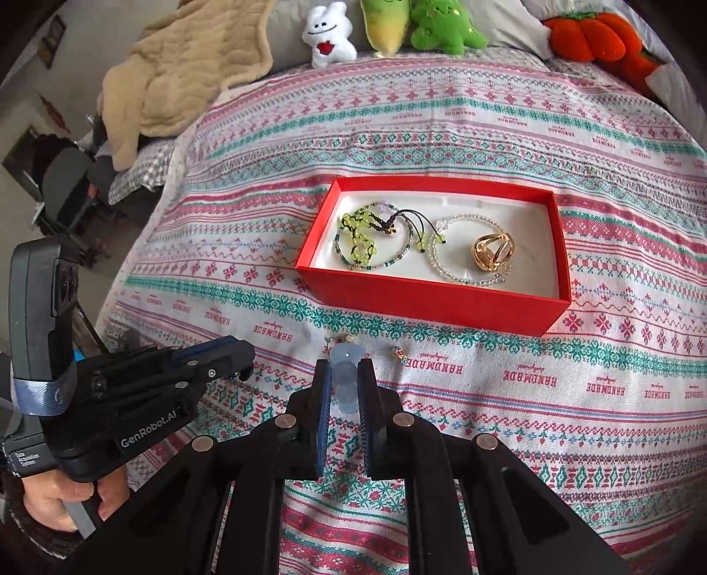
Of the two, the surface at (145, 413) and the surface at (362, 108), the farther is the surface at (362, 108).
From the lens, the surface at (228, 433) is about 0.195 metres away.
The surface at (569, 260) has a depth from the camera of 0.174 metres.
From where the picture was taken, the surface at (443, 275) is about 0.172 metres away.
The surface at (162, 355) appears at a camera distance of 0.153 metres.
